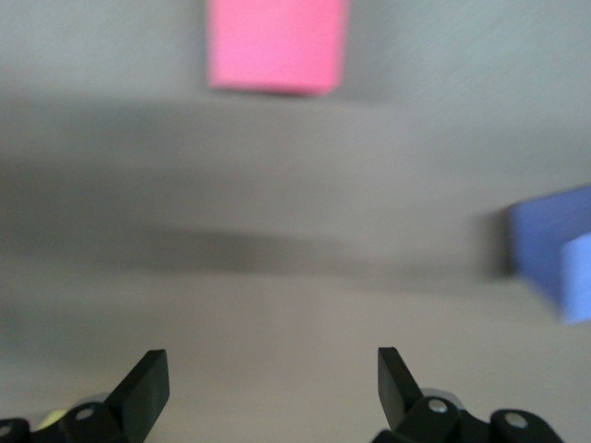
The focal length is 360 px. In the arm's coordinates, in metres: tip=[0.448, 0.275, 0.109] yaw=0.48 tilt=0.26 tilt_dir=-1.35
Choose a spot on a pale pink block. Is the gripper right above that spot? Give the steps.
Pale pink block: pixel (270, 45)
Spot straight below the gripper: (292, 248)
Gap right in the picture ≈ -0.005 m
Gap up in the picture ≈ 0.132 m
Picture right, in the arm's axes = (cos(yaw), sin(yaw)) = (cos(0.48), sin(0.48)) = (0.887, 0.462)
Picture up, in the arm's axes = (-sin(yaw), cos(yaw)) = (-0.462, 0.887)
Move = gap right × picture right + gap up × picture up = -0.005 × (0.887, 0.462) + 0.132 × (-0.462, 0.887) = (-0.065, 0.115) m
Target = tip + move = (0.448, 0.275) + (-0.065, 0.115) = (0.383, 0.390) m
Distance to move = √((-0.065)² + 0.115²) = 0.132 m
Lined up (within 0.02 m)? 0.132 ≥ 0.02, so no
